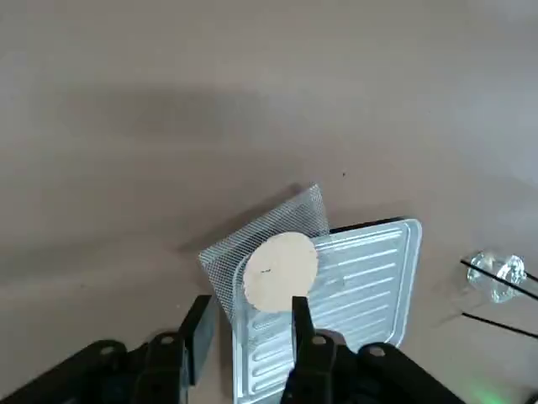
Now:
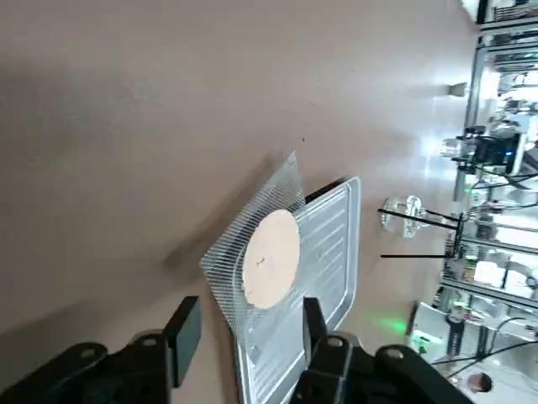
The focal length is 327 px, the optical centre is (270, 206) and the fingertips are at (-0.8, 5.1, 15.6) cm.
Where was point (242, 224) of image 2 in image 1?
[247, 235]
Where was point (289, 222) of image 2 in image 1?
[304, 245]
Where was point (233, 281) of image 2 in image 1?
[233, 279]
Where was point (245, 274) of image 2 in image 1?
[246, 277]
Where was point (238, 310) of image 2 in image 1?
[237, 306]
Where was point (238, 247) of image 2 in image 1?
[242, 253]
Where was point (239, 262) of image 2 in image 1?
[241, 265]
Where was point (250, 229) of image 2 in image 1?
[256, 241]
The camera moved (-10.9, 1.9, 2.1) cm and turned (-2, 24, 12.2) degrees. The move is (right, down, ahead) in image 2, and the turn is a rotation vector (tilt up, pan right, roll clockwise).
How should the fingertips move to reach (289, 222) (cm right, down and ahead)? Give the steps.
Match in image 1: (304, 245)
Lens distortion: small
Corrected for the turn = (304, 245) rotated by (2, -24, -12.2) degrees = (171, 241)
Shift in x = 171 - 289 = -118 px
Pixels from centre = 171 - 270 = -99 px
Depth = (focal length * move right - pixels from centre * move ahead) / shift = (327 * (-10.9) - (-99) * 2.1) / (-118) = (-3564.3 - (-207.9)) / (-118) = -3356.4 / (-118) = 28.4 cm
Right of the camera = (x - centre x) * depth / focal length = (289 - 270) * 28.4 / 327 = 1.7 cm
Down from the camera = (y - centre y) * depth / focal length = (222 - 206) * 28.4 / 327 = 1.4 cm
Offset = (right, down, depth) - fingertips = (1.7, 1.4, 28.4) - (-0.8, 5.1, 15.6) = (2.5, -3.7, 12.8) cm
If I closed now, would that point be between the fingertips? no
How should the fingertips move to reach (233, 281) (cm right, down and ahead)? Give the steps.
Match in image 1: (233, 279)
Lens distortion: small
Corrected for the turn = (233, 279) rotated by (2, -24, -12.2) degrees = (99, 299)
Shift in x = 99 - 233 = -134 px
Pixels from centre = 99 - 270 = -171 px
Depth = (focal length * move right - pixels from centre * move ahead) / shift = (327 * (-10.9) - (-171) * 2.1) / (-134) = (-3564.3 - (-359.1)) / (-134) = -3205.2 / (-134) = 23.9 cm
Right of the camera = (x - centre x) * depth / focal length = (233 - 270) * 23.9 / 327 = -2.7 cm
Down from the camera = (y - centre y) * depth / focal length = (281 - 206) * 23.9 / 327 = 5.5 cm
Offset = (right, down, depth) - fingertips = (-2.7, 5.5, 23.9) - (-0.8, 5.1, 15.6) = (-1.9, 0.4, 8.3) cm
If I closed now, would that point be between the fingertips? no
